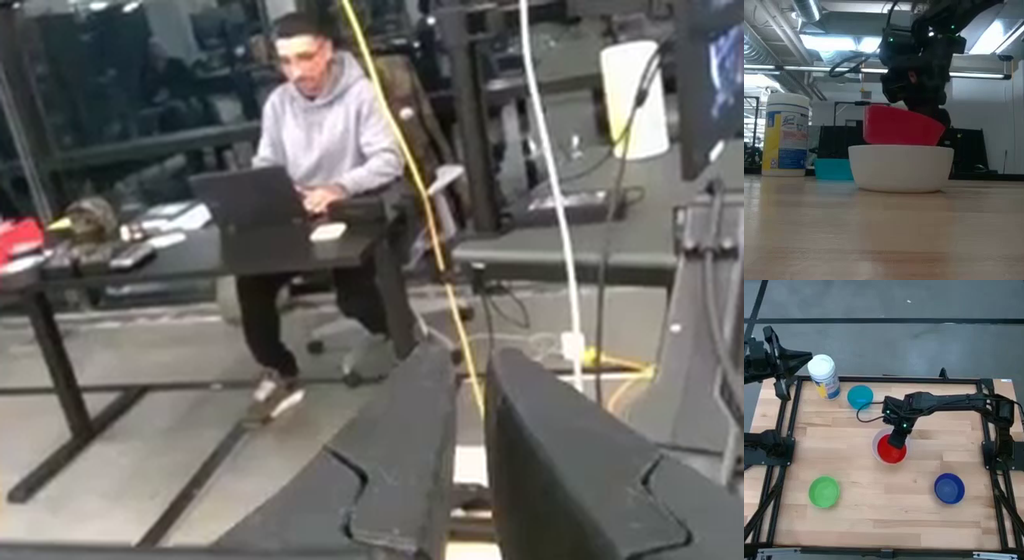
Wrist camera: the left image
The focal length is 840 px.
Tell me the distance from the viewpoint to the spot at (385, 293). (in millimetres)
About 2418 millimetres from the camera.
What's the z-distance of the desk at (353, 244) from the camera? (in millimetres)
About 2217 millimetres from the camera.
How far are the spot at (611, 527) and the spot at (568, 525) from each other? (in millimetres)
I'd say 9 millimetres.
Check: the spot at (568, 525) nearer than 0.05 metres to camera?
no
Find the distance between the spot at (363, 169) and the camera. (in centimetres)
Roughly 265.9 centimetres.
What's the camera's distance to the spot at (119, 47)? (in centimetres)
I'd say 371.9 centimetres.
